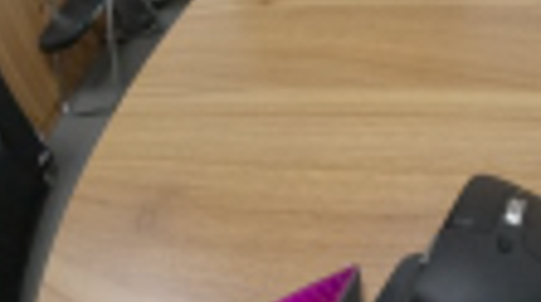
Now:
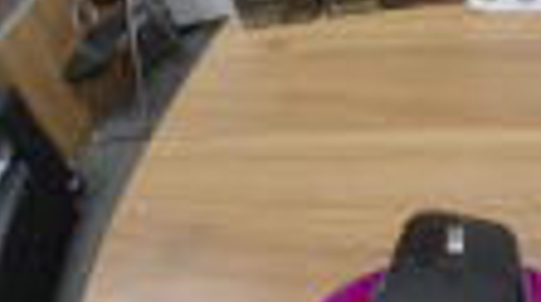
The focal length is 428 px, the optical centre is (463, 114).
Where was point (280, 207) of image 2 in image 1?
[265, 167]
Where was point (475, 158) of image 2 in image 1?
[482, 120]
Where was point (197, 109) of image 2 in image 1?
[175, 65]
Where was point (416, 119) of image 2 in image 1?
[417, 78]
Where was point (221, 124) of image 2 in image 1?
[201, 80]
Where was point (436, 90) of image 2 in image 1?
[437, 50]
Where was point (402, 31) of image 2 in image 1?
out of view
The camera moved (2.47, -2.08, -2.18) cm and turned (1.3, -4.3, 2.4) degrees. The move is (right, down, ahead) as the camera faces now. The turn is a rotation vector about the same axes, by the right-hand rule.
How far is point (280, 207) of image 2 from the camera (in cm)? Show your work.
Same point in image 1: (265, 167)
Lens distortion: too large to triangulate
Depth by eye ≈ 27.2 cm
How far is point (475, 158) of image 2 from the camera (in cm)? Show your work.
Same point in image 1: (482, 120)
Lens distortion: small
With the camera's turn undone = (482, 120) rotated by (-1.3, 4.3, -2.4) degrees = (515, 128)
Parallax in x = 515 - 475 = 40 px
Pixels from centre = 515 - 463 = 52 px
Depth = (focal length * move right - pixels from centre * move ahead) / parallax = (428 * 2.47 - 52 * (-2.18)) / 40 = (1057.16 - (-113.36)) / 40 = 1170.52 / 40 = 29.3 cm
